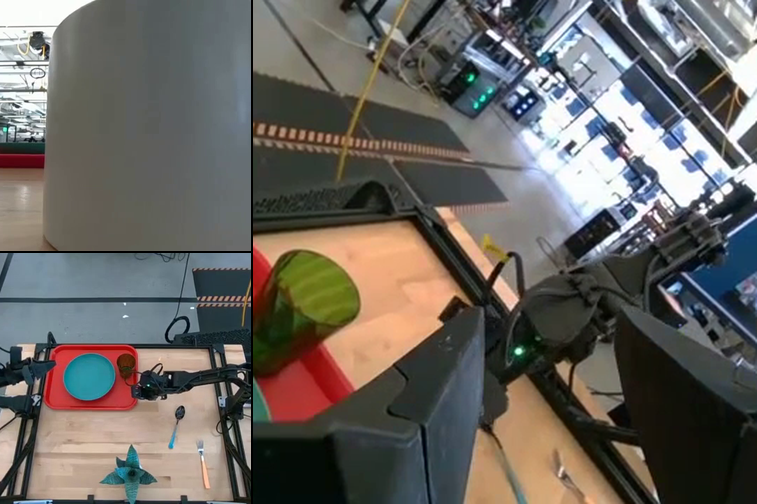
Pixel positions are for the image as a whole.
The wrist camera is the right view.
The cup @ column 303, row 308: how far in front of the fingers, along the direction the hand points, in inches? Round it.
11 in.
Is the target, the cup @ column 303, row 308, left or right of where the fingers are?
Left.
